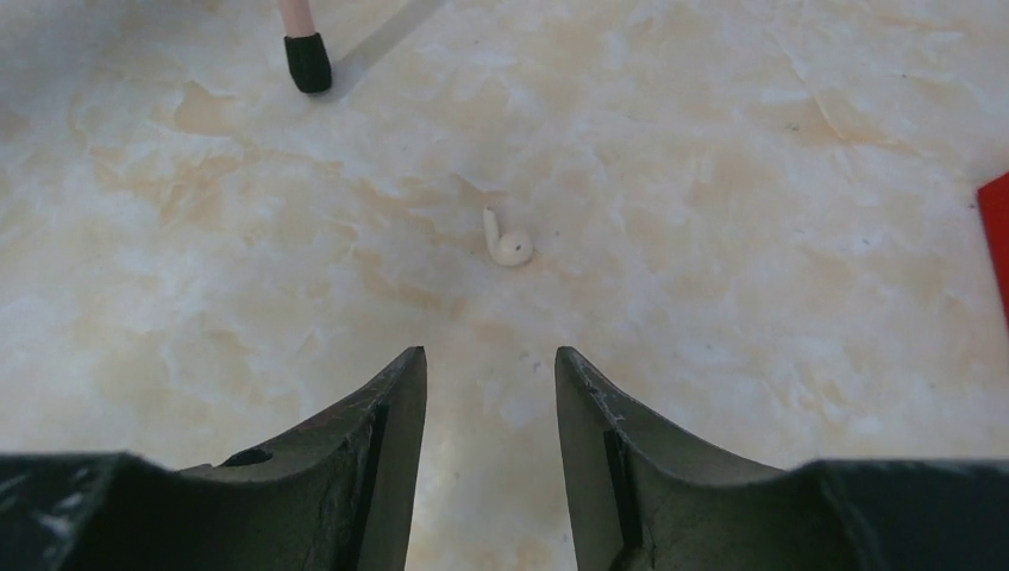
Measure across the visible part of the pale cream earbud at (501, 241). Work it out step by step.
True size ≈ 2.4 cm
Edge pixels: (485, 230), (529, 260)
Size in pixels = √((529 - 485)² + (260 - 230)²) = 53 px
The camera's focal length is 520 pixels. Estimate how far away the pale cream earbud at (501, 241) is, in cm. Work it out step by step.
Distance from the camera = focal length × true size / size in pixels = 520 × 2.4 / 53 = 23.5 cm
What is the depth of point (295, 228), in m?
0.24
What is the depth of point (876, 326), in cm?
22.1
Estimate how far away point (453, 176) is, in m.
0.25
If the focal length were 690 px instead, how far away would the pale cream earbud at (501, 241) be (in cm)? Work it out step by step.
Distance from the camera = focal length × true size / size in pixels = 690 × 2.4 / 53 = 31.2 cm
